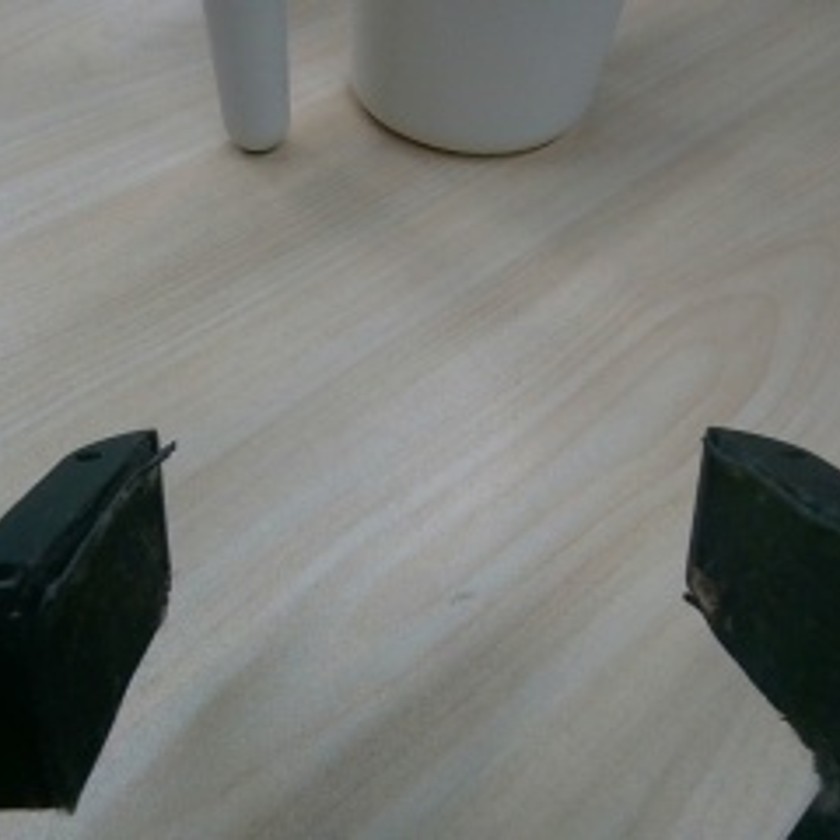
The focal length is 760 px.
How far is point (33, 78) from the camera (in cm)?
21.8
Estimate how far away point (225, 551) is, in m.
0.14
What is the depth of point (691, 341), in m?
0.17
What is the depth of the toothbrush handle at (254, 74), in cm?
18.1
